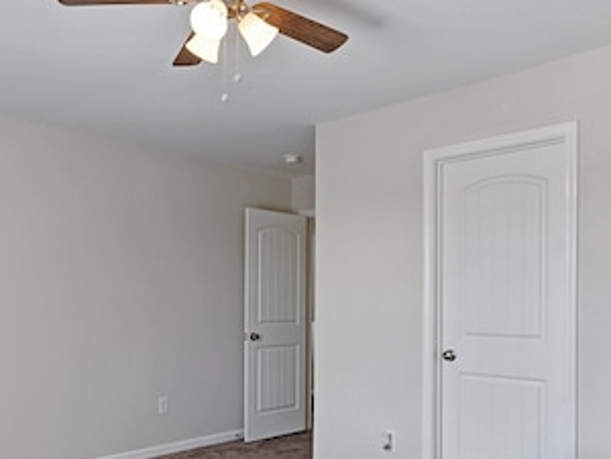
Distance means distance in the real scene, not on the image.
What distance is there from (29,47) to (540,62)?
2.40 m

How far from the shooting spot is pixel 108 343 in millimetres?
4500

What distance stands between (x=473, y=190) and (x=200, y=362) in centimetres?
266

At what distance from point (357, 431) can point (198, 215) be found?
2255 millimetres

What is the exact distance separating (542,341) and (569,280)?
33 centimetres

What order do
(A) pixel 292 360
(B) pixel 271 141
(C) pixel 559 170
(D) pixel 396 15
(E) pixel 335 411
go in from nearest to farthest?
1. (D) pixel 396 15
2. (C) pixel 559 170
3. (E) pixel 335 411
4. (B) pixel 271 141
5. (A) pixel 292 360

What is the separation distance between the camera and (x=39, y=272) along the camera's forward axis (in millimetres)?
4154

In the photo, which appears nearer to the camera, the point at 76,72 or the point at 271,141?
the point at 76,72

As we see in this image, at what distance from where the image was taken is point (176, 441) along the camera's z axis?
16.0 feet

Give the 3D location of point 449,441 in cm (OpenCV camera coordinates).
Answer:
(79, 117, 351)

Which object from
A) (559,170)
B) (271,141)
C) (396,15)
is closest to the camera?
(396,15)

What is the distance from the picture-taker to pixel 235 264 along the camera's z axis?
5.46m

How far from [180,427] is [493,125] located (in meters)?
3.20

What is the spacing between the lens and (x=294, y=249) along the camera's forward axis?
19.3 feet

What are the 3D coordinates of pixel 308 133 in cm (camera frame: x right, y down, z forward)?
(1, -63, 447)

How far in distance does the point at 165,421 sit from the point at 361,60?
309cm

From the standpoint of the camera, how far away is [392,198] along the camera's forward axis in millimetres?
3861

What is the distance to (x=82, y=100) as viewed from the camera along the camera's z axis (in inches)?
149

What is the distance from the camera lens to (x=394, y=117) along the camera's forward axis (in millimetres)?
3896

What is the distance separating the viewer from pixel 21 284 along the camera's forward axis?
13.3ft

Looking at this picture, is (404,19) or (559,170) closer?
(404,19)

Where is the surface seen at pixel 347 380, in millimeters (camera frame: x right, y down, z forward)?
(255, 938, 3936)

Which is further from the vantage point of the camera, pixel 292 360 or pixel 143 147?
pixel 292 360
